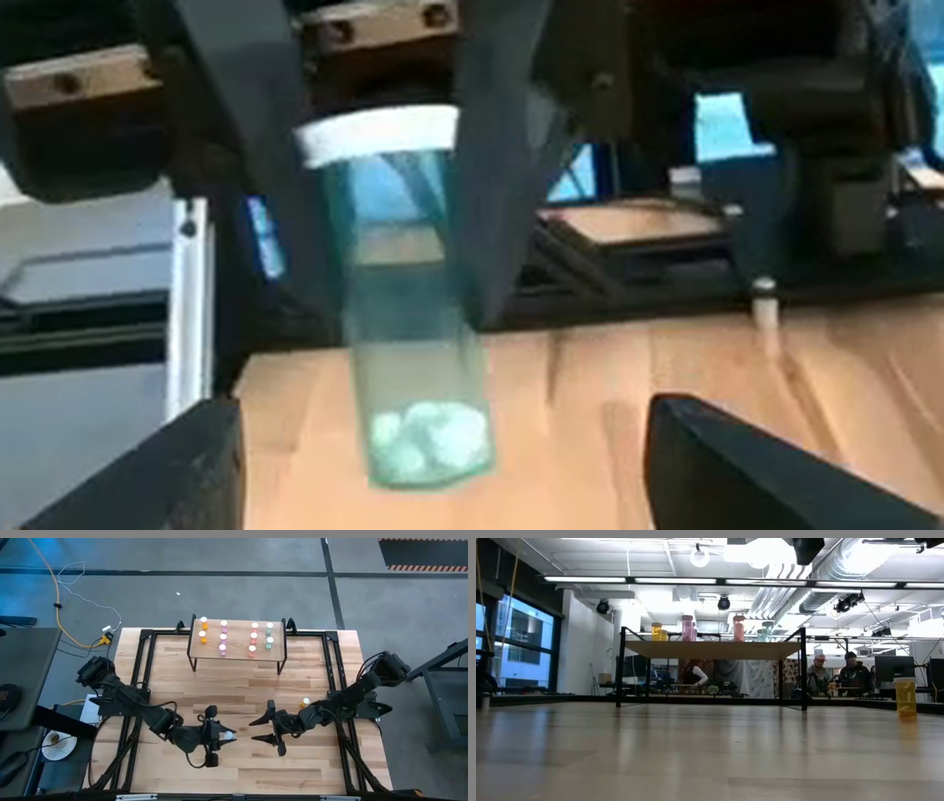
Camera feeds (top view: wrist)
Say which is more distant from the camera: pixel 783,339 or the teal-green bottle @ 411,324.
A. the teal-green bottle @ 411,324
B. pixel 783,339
B
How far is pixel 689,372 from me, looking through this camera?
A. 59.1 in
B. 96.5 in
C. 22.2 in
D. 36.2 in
C
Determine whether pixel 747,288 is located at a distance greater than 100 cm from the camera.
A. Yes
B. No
B
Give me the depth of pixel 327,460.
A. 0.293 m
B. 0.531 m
B
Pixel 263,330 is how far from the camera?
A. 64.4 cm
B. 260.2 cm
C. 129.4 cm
A
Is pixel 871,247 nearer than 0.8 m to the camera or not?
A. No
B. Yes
B
